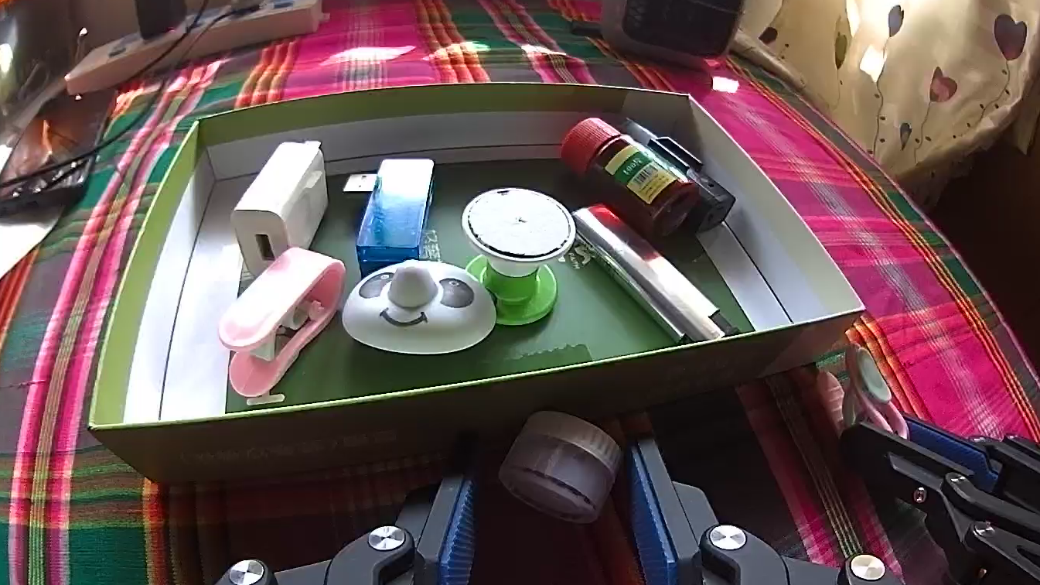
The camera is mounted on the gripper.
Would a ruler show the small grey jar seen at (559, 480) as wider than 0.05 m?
No

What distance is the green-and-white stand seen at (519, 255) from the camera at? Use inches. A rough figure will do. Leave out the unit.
5

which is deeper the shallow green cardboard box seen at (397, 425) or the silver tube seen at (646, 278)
silver tube

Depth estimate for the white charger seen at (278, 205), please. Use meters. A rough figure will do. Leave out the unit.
0.13

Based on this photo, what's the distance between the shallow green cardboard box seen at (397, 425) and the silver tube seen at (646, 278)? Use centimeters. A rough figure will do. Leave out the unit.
10

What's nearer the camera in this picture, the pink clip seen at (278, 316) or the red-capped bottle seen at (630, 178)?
pink clip

